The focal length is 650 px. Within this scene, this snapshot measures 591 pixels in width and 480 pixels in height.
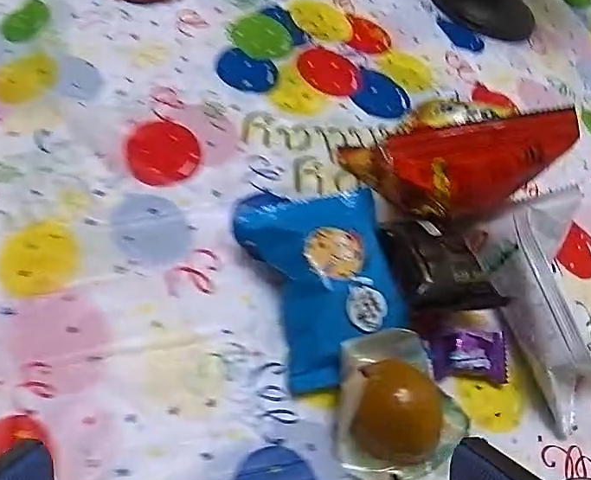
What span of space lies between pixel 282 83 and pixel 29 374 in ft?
0.790

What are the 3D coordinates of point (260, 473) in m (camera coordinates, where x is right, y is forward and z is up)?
(-0.014, 0.253, -0.095)

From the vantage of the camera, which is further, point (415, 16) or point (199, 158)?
point (415, 16)

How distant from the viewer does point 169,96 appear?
0.380 m

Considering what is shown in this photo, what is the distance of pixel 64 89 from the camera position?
14.49 inches

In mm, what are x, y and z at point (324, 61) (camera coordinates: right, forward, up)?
(20, 431, 121)

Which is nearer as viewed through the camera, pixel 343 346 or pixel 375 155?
pixel 343 346

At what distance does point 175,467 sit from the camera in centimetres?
24.7

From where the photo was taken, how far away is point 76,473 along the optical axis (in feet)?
0.776

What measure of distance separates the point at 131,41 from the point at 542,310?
0.303 m

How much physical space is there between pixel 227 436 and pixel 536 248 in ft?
0.581

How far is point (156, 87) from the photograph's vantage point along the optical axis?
383 mm

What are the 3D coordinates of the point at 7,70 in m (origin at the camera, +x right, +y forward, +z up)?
(-0.179, 0.371, 0.110)

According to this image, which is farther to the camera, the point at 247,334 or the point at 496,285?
the point at 496,285

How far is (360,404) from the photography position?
0.260 m

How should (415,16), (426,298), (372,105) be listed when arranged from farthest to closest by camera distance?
(415,16), (372,105), (426,298)

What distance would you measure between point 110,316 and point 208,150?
0.118 metres

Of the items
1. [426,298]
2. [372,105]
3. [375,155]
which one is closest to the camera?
[426,298]

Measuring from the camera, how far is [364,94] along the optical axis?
1.368 feet

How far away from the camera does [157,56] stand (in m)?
0.400

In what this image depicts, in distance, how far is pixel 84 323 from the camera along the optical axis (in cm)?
27.8

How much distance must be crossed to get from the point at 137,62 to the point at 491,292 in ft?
0.835

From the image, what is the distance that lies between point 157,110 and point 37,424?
0.653 feet
